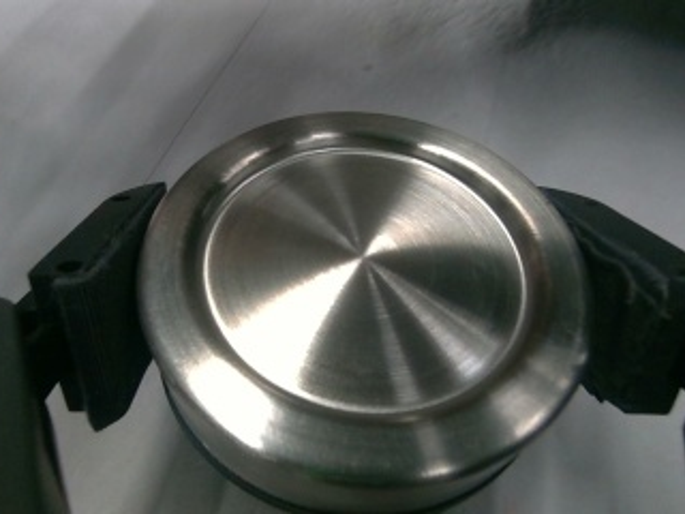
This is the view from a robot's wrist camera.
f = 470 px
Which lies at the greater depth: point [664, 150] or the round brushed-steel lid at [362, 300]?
point [664, 150]
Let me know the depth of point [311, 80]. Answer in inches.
6.3
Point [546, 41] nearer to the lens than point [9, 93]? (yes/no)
no
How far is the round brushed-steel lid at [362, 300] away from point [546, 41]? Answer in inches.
5.9
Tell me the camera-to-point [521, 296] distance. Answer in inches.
3.0
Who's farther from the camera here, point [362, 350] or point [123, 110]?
point [123, 110]
